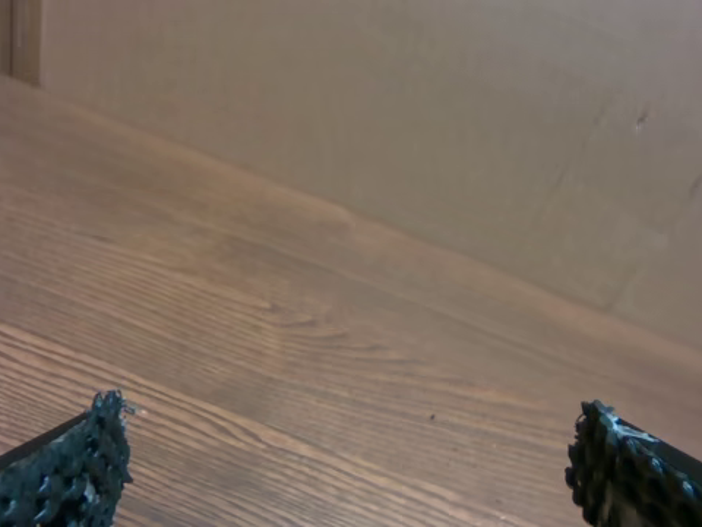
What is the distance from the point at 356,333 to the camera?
1.343 ft

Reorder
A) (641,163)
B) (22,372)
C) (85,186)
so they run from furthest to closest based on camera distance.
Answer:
(641,163), (85,186), (22,372)

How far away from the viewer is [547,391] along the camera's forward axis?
0.430 metres

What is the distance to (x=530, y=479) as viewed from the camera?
33.3 centimetres

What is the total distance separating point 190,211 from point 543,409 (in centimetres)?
38.5

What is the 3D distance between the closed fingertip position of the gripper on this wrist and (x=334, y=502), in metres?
0.203

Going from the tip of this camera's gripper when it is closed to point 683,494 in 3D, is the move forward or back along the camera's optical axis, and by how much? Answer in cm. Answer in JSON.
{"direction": "back", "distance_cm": 2.8}

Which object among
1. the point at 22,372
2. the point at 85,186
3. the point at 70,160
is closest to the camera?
the point at 22,372

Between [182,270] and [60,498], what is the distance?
34.1cm

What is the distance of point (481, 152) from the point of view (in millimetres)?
570

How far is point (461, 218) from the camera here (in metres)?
0.610

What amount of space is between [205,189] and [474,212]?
12.94 inches

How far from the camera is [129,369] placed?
30.0cm

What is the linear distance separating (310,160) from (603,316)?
1.407ft

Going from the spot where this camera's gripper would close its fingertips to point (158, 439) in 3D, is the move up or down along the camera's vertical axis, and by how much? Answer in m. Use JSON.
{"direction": "down", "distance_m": 0.065}

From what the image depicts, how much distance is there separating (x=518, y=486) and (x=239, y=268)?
0.284 m

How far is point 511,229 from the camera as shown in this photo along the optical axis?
1.988ft

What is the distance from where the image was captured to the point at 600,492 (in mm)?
90

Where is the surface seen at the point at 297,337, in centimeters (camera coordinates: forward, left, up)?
(38.1, 4.3, -5.9)

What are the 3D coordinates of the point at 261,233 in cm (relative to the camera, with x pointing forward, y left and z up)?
(49.9, 9.4, 3.1)

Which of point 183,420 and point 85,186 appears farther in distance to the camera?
point 85,186

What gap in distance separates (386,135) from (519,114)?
0.156 m

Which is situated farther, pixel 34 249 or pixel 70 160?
pixel 70 160

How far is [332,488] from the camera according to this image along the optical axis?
0.277 meters

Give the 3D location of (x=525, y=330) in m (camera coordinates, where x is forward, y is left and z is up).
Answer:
(0.514, -0.190, -0.072)

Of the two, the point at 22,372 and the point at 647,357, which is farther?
the point at 647,357

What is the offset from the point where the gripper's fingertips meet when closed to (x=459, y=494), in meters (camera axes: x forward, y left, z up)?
(0.208, -0.070, -0.114)
